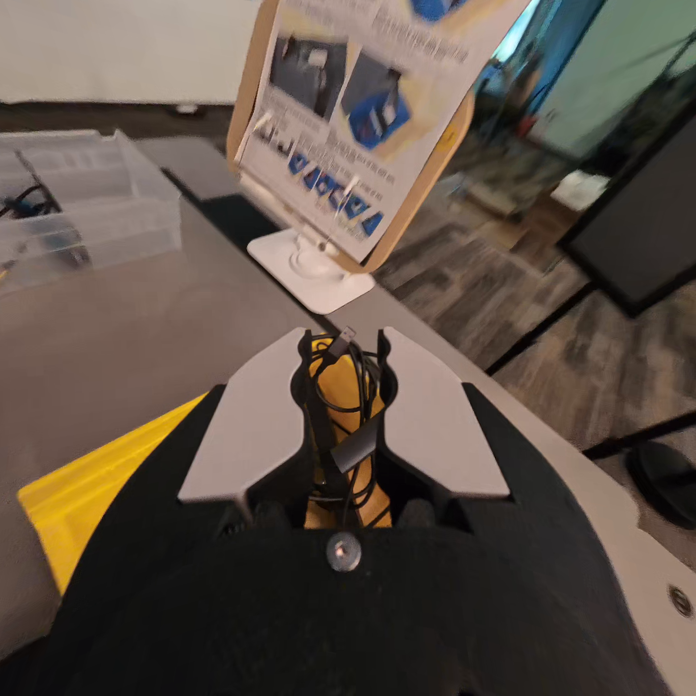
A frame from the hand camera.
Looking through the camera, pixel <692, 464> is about 1.42 meters away.
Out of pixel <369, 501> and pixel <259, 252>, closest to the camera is pixel <369, 501>.
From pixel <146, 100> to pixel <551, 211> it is 3.58 meters.
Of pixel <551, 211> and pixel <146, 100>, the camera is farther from pixel <551, 211>.
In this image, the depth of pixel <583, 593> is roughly 0.05 meters.
